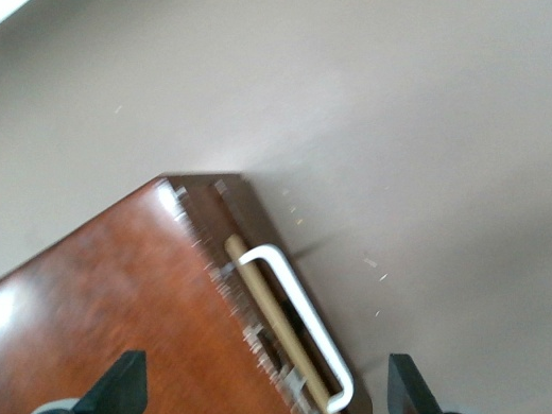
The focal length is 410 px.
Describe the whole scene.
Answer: A shiny reddish-brown wooden piece, perhaps furniture, fills the lower left, with a white or silver handle and a pale tan strip along its side. Around it is a plain grey surface with a few small light specks. Two dark gripper fingers show at the bottom edge.
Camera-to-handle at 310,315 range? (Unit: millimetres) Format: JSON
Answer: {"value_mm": 365}
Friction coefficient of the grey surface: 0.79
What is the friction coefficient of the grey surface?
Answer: 0.79
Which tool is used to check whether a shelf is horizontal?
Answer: A spirit level
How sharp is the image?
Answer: Somewhat blurry
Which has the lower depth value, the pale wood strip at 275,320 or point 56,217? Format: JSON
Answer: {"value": "pale wood strip at 275,320"}
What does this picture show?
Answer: It shows a glossy reddish-brown wooden piece with a pale handle on its side, seen from above against a plain grey surface.
